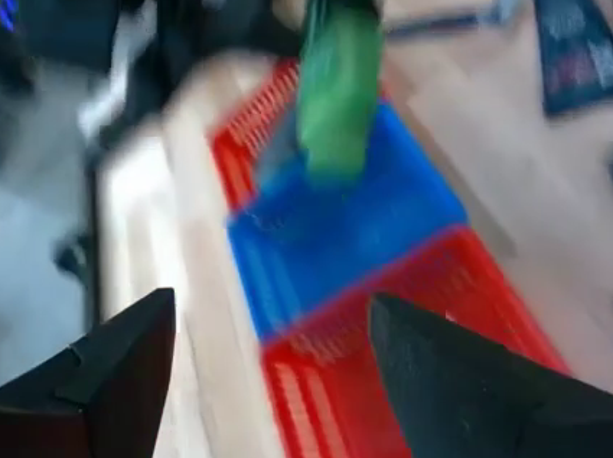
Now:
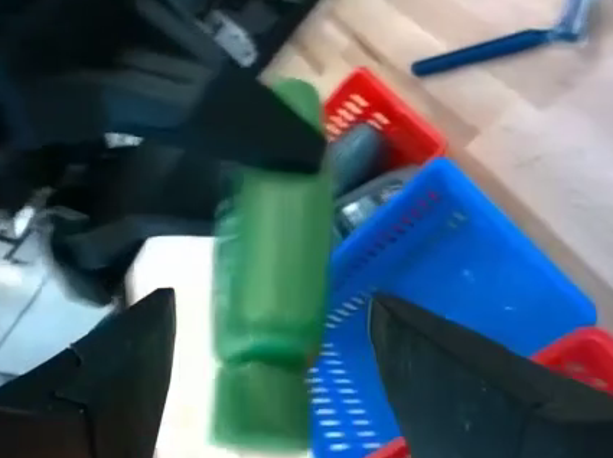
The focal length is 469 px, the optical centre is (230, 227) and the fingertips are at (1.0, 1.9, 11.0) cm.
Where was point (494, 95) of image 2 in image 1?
[435, 61]
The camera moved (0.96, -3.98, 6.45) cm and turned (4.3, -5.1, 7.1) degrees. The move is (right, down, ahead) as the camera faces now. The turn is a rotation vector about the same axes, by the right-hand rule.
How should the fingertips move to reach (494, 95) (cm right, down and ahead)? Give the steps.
Same point in image 1: (435, 61)
Lens distortion: small
Without the rotation = (435, 61) rotated by (-4.3, 5.1, -7.1) degrees = (460, 67)
Shift in x = 460 - 494 = -34 px
Pixels from centre = 460 - 230 = 230 px
Depth = (focal length * move right - pixels from centre * move ahead) / shift = (469 * 0.96 - 230 * 6.45) / (-34) = (450.24 - 1483.5) / (-34) = -1033.26 / (-34) = 30.4 cm
Right of the camera ~ 17.3 cm
Down from the camera ~ -8.6 cm
From the fingertips = (right, down, depth) - fingertips = (17.3, -8.6, 30.4) - (1.0, 1.9, 11.0) = (16.3, -10.5, 19.4) cm
Would closing now pinch that exact spot? no
